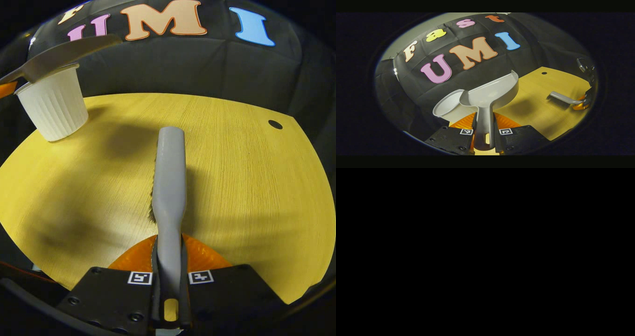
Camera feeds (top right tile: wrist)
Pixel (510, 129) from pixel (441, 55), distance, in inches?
25.6in
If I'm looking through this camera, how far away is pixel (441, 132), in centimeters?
5.5cm
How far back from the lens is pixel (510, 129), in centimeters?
6.7cm
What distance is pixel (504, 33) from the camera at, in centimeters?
48.3cm
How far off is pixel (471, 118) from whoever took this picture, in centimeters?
10.5cm
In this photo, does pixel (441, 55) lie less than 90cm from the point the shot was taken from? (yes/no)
Yes
